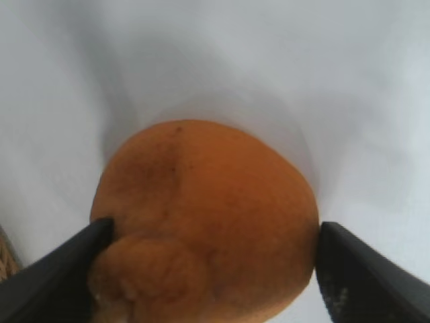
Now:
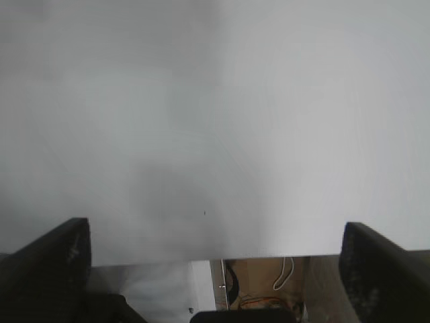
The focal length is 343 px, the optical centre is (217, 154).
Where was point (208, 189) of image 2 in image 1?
out of view
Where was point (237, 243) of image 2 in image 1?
out of view
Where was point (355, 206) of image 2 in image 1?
out of view
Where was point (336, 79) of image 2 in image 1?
out of view
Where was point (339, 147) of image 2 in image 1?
out of view
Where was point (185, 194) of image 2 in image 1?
out of view
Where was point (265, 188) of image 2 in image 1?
out of view
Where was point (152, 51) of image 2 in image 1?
out of view
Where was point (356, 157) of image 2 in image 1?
out of view
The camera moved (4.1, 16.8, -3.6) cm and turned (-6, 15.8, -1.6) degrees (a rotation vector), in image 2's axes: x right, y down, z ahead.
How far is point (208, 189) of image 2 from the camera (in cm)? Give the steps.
Match in image 1: out of view, so can't triangulate
Depth ≈ 27.3 cm
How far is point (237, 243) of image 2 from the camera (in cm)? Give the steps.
Match in image 1: out of view, so can't triangulate
Depth ≈ 29.3 cm
